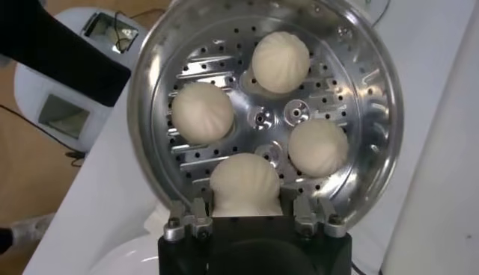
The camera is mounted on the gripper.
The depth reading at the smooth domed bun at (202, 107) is 10.8 inches.
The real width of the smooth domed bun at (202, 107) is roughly 2.8 inches.
